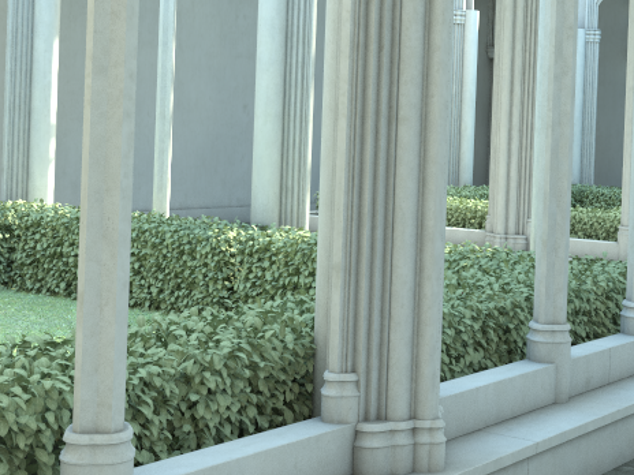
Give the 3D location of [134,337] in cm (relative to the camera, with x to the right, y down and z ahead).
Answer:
(-84, 46, 583)

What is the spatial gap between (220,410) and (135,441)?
37 centimetres

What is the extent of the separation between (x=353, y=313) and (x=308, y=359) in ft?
1.68

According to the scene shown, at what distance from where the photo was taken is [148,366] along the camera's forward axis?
512 centimetres

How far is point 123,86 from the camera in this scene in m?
4.22

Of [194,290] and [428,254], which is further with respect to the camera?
[194,290]

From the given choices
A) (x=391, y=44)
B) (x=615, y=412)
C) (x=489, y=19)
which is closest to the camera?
(x=391, y=44)

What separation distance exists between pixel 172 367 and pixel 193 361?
7.9 inches

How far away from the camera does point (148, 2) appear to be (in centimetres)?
2121

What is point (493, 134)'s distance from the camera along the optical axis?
15.7 meters

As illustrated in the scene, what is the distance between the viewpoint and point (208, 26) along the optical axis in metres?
22.4

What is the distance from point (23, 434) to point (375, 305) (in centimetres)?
159

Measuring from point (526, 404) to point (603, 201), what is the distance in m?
17.0

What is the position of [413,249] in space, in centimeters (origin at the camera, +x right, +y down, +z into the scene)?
(43, 5, 542)

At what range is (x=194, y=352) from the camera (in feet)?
17.6

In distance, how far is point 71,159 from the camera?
2027 cm

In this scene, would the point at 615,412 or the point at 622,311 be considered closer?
the point at 615,412

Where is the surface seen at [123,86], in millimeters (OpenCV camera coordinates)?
(-660, -521, 4218)

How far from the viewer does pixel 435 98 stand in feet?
17.6

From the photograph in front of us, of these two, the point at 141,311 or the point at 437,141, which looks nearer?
the point at 437,141

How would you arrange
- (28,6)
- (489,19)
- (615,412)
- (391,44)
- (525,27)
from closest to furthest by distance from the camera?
(391,44) → (615,412) → (28,6) → (525,27) → (489,19)

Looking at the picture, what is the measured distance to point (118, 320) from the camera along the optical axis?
4.30 meters

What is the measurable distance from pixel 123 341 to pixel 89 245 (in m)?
0.36
